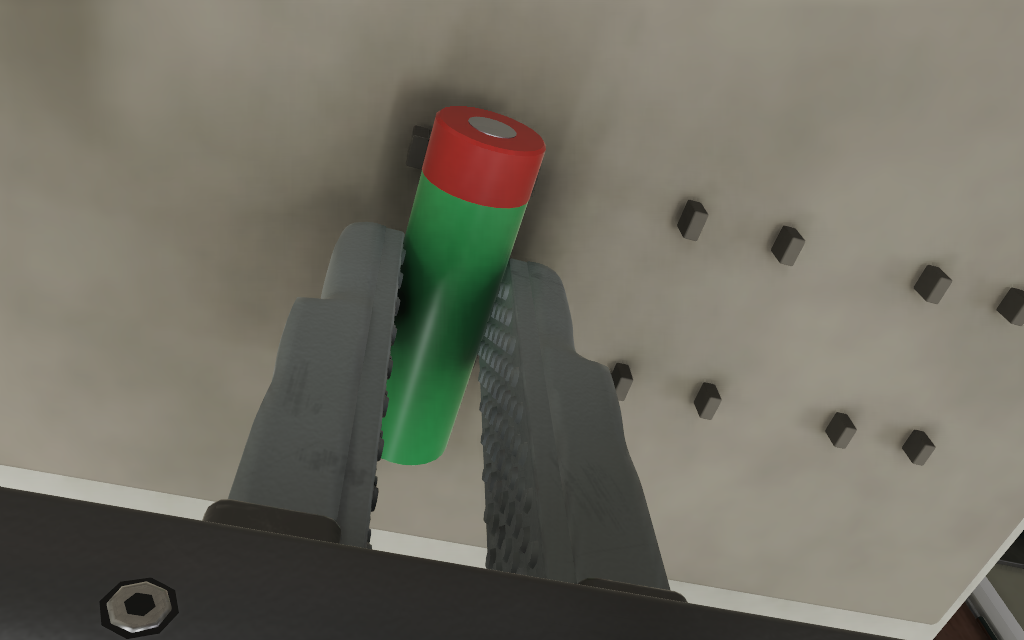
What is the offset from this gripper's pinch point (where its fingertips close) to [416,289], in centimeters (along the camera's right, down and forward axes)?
(-0.4, 0.0, -1.0)

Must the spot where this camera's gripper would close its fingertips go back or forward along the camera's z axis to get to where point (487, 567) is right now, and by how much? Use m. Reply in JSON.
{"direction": "back", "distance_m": 0.043}

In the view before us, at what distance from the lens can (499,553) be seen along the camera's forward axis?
0.108 meters

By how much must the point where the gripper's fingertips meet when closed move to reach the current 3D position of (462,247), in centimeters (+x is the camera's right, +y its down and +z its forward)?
(0.4, -0.6, -1.6)

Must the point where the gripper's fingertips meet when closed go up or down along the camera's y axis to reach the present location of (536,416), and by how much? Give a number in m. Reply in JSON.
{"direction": "down", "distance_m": 0.018}

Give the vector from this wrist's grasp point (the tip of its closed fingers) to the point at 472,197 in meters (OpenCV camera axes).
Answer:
(0.006, -0.014, -0.020)

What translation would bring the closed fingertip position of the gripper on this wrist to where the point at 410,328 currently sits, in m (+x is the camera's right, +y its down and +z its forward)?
(-0.005, 0.007, -0.007)

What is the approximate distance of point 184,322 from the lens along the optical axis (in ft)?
0.570

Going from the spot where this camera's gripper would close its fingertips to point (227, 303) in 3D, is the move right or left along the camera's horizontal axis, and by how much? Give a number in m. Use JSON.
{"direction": "left", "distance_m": 0.046}

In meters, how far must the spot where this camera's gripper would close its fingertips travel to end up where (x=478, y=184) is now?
0.027

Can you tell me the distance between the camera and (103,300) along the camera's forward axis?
6.69 inches

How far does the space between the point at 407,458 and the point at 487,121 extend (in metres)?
0.064

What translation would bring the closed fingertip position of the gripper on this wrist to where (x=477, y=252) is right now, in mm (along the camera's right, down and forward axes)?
(7, -6, -15)

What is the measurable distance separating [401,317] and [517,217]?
0.027m

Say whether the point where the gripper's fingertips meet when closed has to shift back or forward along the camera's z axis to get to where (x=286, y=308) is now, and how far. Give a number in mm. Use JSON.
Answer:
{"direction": "forward", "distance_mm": 21}

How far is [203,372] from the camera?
7.10 inches

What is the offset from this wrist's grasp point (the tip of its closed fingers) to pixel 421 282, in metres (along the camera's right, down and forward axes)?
(-0.003, -0.001, -0.011)

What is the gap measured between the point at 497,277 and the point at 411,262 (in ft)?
0.049

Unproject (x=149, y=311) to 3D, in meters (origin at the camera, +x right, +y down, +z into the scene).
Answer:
(-0.074, -0.002, 0.172)

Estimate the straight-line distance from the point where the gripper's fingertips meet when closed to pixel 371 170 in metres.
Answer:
0.028
